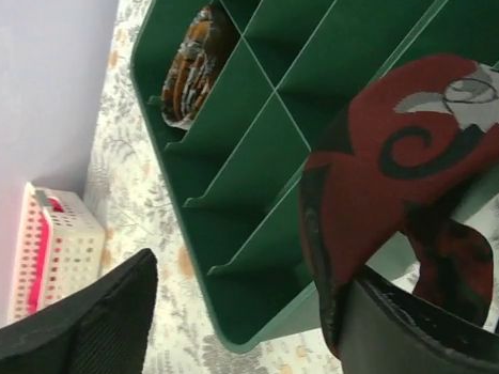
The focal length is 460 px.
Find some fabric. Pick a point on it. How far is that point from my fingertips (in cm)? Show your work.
Where the fingertips would meet: at (243, 259), depth ≈ 14.9 cm
Fabric: at (212, 39), depth ≈ 33.0 cm
Forward = object depth - fingertip depth = 33.0 - 14.9 = 18.1 cm
Right of the fingertips ≈ -2.3 cm
Down from the fingertips ≈ -13.5 cm
Distance = sqrt(forward^2 + right^2 + down^2) = sqrt(18.1^2 + (-2.3)^2 + (-13.5)^2) = 22.7 cm
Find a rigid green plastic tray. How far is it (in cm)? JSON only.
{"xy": [343, 9], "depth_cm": 25.0}
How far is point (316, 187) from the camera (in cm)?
12.2
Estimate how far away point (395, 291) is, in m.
0.104
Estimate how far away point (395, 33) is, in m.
0.273
